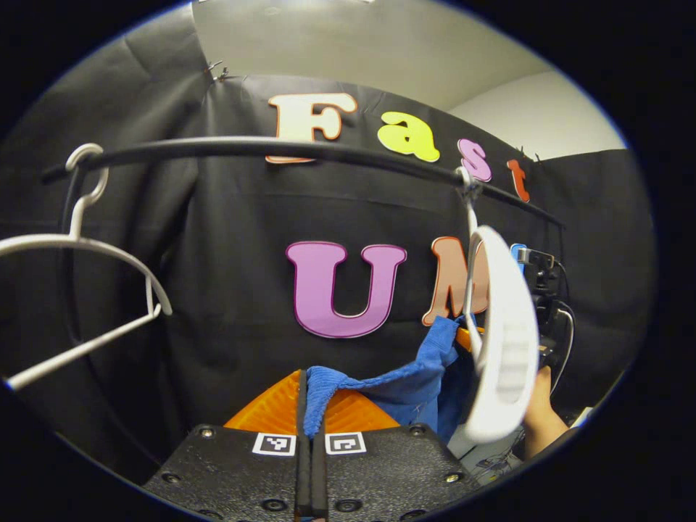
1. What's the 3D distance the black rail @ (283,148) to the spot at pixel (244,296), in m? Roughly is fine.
Somewhere around 0.47 m.
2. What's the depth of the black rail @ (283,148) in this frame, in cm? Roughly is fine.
14 cm.
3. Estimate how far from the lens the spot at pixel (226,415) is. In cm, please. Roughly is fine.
It's about 46 cm away.
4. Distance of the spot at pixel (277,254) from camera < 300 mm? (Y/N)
N
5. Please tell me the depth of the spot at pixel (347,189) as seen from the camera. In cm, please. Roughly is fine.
58 cm or so.
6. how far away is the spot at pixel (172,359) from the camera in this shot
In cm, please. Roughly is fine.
The spot at pixel (172,359) sits about 40 cm away.
